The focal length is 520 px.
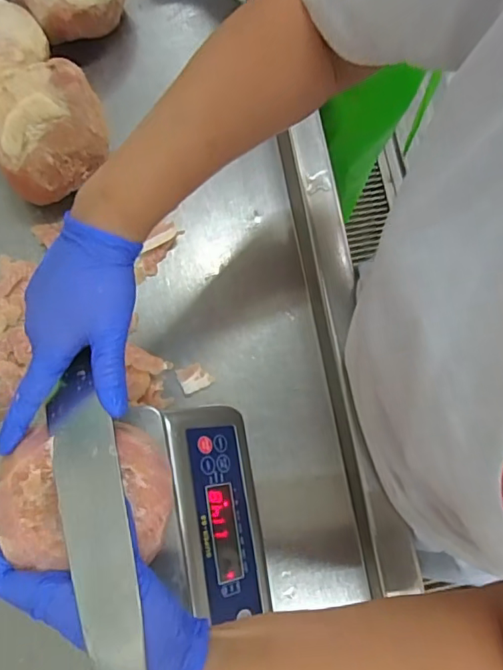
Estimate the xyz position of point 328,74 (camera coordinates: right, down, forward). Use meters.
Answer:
(0.048, -0.177, 0.383)

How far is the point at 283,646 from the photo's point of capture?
30.1cm

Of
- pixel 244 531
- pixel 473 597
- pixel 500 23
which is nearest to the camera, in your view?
pixel 500 23

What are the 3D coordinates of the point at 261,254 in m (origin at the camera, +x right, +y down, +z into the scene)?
(0.004, -0.085, 0.596)

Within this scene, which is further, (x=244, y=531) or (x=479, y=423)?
(x=244, y=531)

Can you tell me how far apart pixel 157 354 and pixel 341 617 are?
320 mm

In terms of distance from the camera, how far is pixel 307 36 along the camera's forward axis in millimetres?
353

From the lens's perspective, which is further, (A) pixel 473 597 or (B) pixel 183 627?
(A) pixel 473 597

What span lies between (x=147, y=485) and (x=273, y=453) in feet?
0.714

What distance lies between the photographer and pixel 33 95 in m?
0.526

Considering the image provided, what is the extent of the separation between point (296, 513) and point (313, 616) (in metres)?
0.376

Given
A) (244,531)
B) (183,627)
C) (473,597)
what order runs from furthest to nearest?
(244,531) → (473,597) → (183,627)

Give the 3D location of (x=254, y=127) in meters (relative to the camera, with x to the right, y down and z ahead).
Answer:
(-0.003, -0.140, 0.373)

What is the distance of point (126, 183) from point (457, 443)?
10.22 inches

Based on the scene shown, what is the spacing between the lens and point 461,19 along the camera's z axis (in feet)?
0.953

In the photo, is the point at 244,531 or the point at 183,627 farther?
the point at 244,531

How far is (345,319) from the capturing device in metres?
0.521

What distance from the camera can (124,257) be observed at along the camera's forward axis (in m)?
0.343

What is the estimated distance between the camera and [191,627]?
0.956 ft

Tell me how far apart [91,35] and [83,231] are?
0.424 metres

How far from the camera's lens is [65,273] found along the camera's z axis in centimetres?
33.9

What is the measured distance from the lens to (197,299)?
583 millimetres

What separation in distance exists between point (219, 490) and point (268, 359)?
0.151 m
